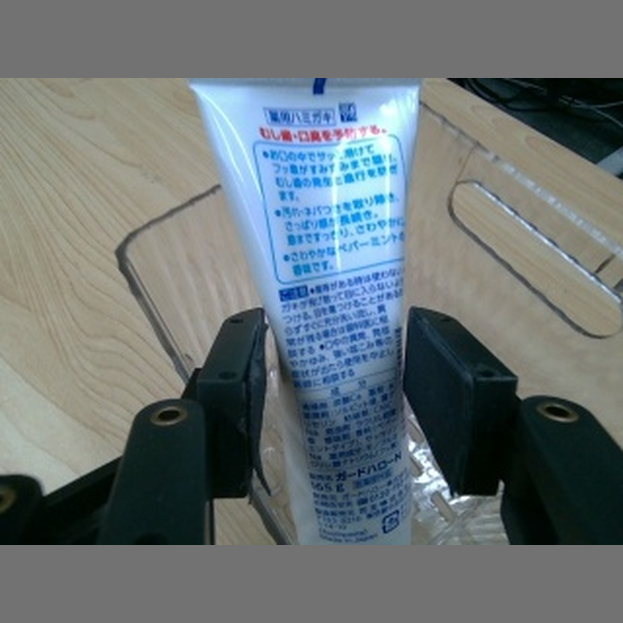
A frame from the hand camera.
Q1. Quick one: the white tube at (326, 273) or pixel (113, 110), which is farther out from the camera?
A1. Pixel (113, 110).

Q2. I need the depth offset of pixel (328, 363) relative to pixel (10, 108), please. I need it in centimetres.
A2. -19.7 cm.

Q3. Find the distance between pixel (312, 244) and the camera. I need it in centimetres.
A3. 8.2 cm.

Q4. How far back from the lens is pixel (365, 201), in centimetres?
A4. 8.2 cm.

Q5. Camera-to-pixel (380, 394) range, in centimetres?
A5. 9.2 cm.

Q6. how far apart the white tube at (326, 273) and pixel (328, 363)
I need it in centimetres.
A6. 1.9 cm.

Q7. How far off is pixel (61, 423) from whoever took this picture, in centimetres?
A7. 17.6 cm.

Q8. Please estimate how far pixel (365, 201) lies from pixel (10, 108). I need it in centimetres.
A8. 32.1 cm.

